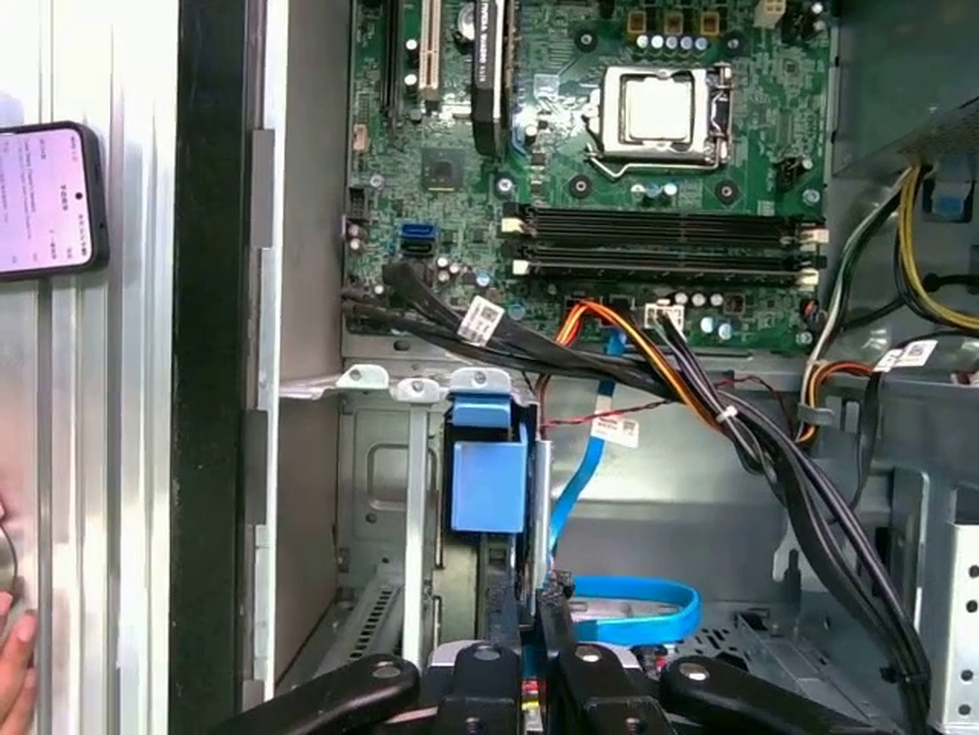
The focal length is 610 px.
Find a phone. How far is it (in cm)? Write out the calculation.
Pixel: (52, 195)
Edge pixels: (54, 123), (54, 273)
Size in the image = 273 - 123 = 150 px
True size: about 7.9 cm
Depth = focal length * true size / size in the image = 610 * 7.9 / 150 = 32.1 cm
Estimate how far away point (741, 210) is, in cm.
30.8
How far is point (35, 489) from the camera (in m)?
0.341
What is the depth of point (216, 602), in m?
0.162
